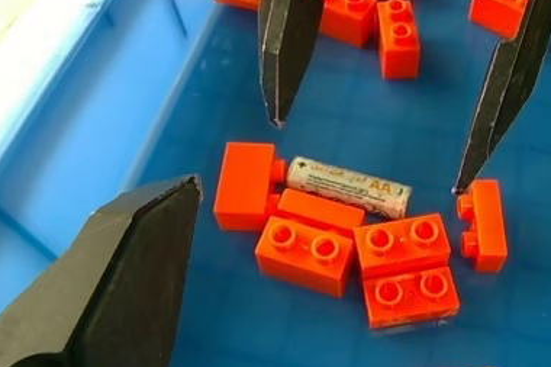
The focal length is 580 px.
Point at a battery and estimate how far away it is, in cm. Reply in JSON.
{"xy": [384, 198], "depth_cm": 20.1}
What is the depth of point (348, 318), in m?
0.191
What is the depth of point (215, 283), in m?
0.199
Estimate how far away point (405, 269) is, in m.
0.188
